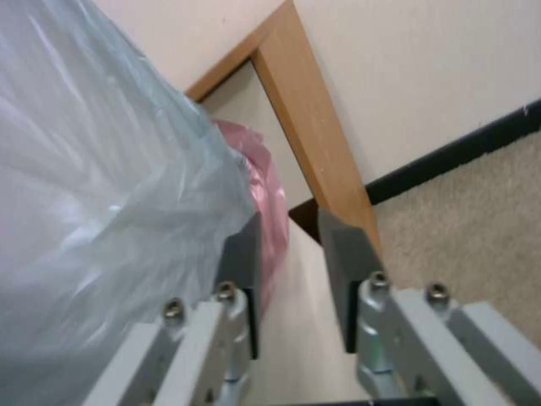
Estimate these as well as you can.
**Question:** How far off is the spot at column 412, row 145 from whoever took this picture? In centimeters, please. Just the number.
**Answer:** 68.9

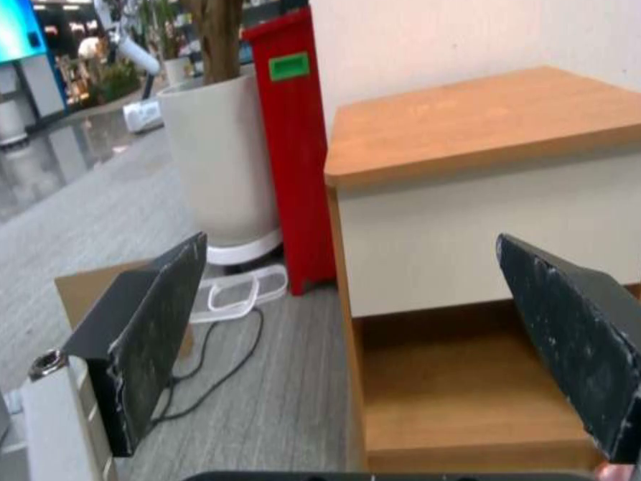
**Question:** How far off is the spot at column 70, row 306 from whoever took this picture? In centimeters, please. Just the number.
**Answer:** 91.6

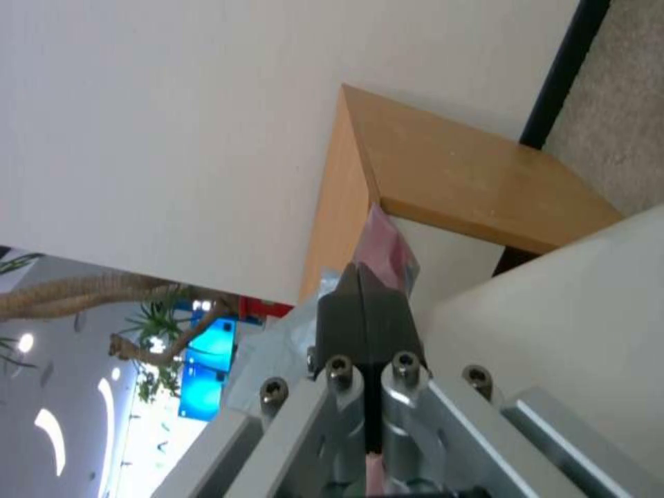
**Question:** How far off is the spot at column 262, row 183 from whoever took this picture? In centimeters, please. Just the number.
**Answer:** 70.2

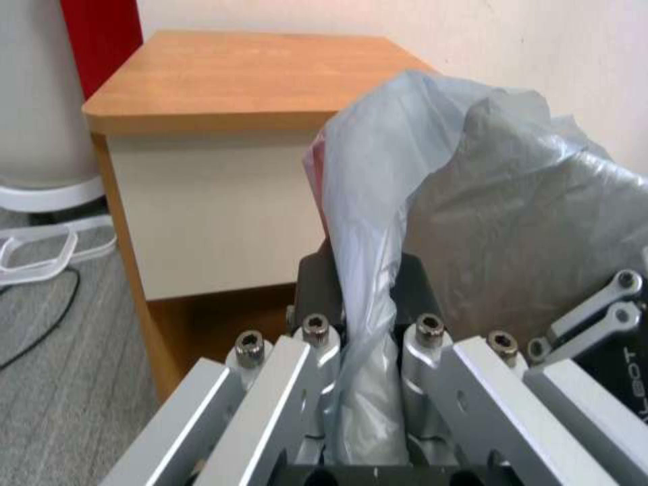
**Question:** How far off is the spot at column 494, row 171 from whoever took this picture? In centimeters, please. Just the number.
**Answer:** 13.0

